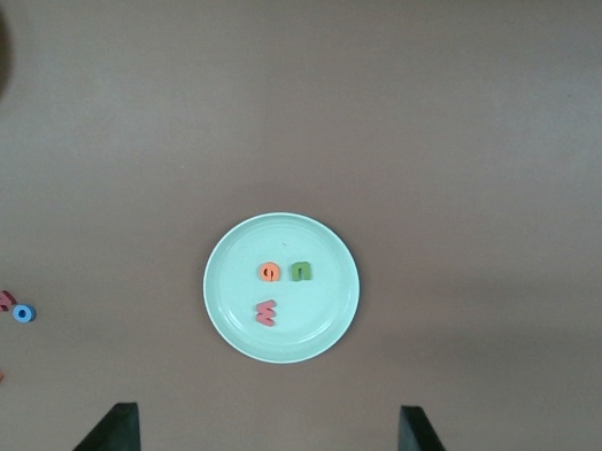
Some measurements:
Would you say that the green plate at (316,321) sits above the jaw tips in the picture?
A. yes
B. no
A
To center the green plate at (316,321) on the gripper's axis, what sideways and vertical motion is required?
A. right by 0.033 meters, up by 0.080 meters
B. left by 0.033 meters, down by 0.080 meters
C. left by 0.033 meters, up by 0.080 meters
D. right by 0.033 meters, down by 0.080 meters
D
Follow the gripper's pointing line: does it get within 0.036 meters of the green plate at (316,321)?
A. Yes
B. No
B
